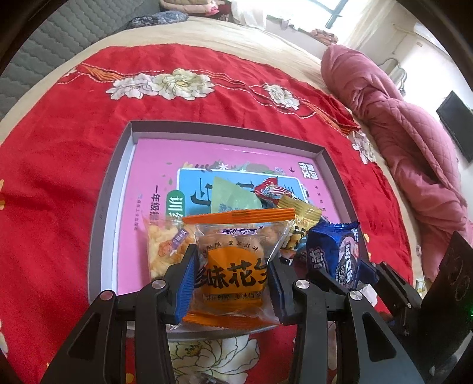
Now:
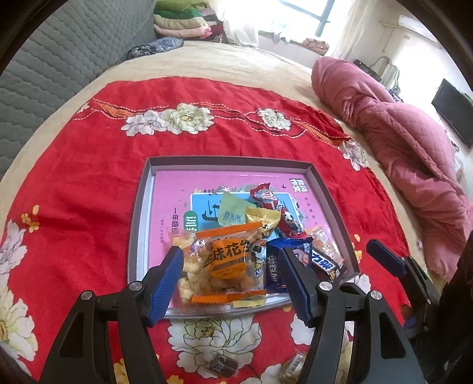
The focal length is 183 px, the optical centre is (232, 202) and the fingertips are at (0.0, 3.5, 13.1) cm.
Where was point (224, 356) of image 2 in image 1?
[214, 379]
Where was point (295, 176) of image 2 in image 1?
[304, 160]
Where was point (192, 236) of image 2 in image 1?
[176, 225]
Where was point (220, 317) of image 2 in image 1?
[209, 334]
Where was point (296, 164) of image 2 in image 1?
[306, 145]
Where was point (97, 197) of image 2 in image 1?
[64, 169]
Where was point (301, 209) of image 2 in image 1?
[311, 199]
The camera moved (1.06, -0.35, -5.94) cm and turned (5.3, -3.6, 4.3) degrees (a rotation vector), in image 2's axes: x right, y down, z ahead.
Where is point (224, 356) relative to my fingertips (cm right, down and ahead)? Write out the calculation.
Match in image 1: (214, 379)
Lens distortion: too large to triangulate
Depth by eye ~ 15.0 cm
Right of the camera ~ -0.9 cm
Down from the camera ~ 17.3 cm
Offset = (right, down, depth) - fingertips = (-0.9, 17.3, 15.0) - (0.0, 3.5, 13.1) = (-0.9, 13.8, 1.9) cm
Between the fingers? no
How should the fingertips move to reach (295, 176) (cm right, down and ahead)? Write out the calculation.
Match in image 1: (304, 160)
Lens distortion: too large to triangulate
Depth by eye ~ 33.9 cm
Right of the camera ~ 12.2 cm
Down from the camera ~ -5.0 cm
Offset = (right, down, depth) - fingertips = (12.2, -5.0, 33.9) - (0.0, 3.5, 13.1) = (12.2, -8.5, 20.8) cm
Between the fingers? no
